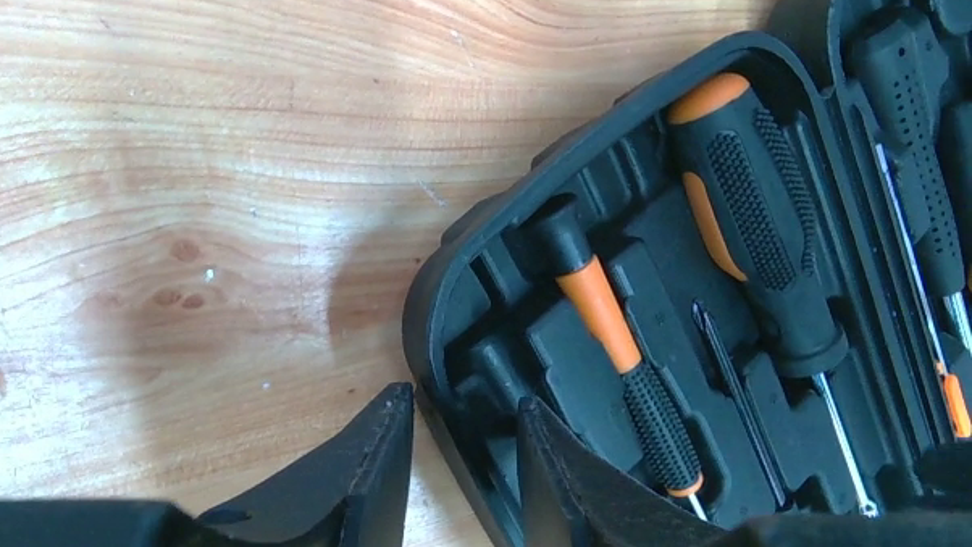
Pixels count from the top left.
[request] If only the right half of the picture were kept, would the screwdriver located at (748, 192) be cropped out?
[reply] no
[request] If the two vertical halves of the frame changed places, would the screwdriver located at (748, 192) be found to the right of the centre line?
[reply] no
